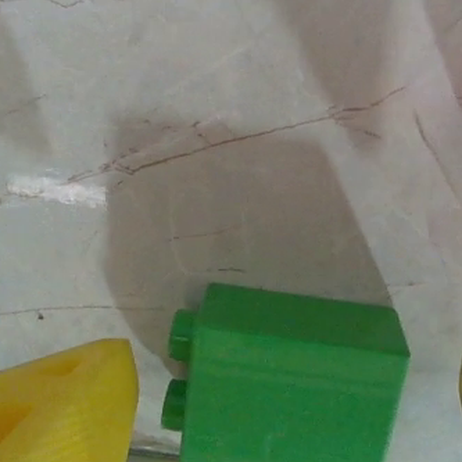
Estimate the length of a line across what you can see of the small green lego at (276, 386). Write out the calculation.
Real size ≈ 3.7 cm
Edges: (190, 374), (397, 403)
Size in pixels = √((397 - 190)² + (403 - 374)²) = 209 px
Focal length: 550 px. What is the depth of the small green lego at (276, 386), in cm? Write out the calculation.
Distance from the camera = focal length × real size / size in pixels = 550 × 3.7 / 209 = 9.7 cm
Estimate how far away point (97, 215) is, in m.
0.105
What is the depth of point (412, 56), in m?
0.096
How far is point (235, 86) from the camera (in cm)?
9.8
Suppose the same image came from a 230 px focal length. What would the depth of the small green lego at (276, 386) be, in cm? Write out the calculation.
Distance from the camera = focal length × real size / size in pixels = 230 × 3.7 / 209 = 4.1 cm
